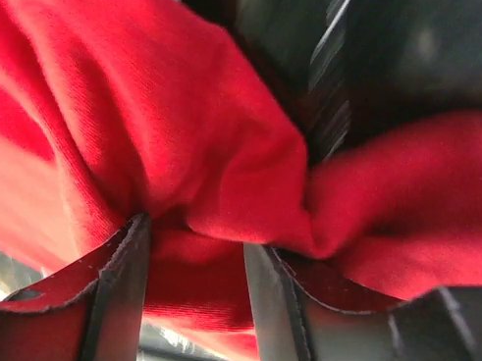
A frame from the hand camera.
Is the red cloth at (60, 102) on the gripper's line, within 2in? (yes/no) No
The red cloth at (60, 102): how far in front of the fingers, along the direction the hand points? 0.9cm
